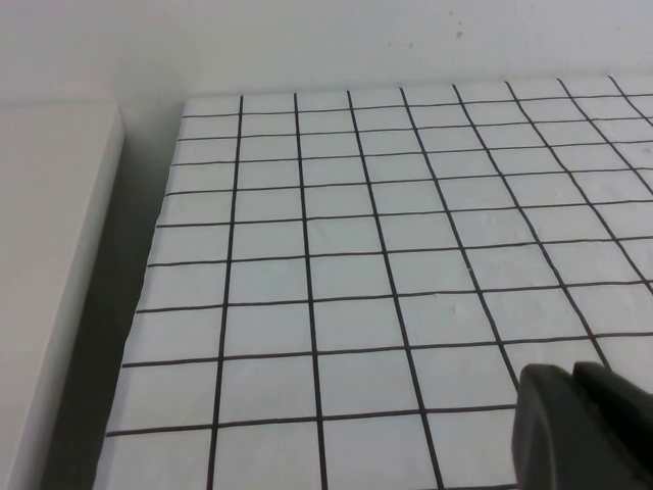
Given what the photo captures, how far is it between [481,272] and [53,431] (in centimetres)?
26.5

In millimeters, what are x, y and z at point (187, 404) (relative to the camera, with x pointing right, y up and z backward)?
(-69, -77, -315)

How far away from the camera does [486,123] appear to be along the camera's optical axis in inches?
21.70

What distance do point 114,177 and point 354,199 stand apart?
0.21 m

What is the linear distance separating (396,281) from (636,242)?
0.540ft

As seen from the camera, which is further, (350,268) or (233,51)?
(233,51)

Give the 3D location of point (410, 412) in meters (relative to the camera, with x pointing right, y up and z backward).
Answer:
(0.044, -0.080, -0.308)

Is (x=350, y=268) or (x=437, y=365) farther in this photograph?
(x=350, y=268)

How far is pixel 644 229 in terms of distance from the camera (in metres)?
0.42

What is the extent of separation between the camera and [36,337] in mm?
355

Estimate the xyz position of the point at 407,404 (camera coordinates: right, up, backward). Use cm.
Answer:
(4.3, -7.7, -31.2)

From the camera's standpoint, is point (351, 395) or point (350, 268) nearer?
point (351, 395)

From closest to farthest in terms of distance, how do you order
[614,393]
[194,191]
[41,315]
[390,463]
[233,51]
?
[614,393]
[390,463]
[41,315]
[194,191]
[233,51]

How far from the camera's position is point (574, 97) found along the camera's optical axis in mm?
586

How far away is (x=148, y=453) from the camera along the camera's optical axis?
0.963 feet

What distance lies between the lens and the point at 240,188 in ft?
1.56

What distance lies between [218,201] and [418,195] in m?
0.15

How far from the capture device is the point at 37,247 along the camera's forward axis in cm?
41.9

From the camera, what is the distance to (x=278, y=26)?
568 mm

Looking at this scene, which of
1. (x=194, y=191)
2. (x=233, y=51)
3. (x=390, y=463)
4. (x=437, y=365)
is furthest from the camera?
(x=233, y=51)

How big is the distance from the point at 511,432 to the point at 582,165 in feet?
0.89

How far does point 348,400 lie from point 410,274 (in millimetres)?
108

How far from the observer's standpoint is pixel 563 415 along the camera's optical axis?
9.0 centimetres
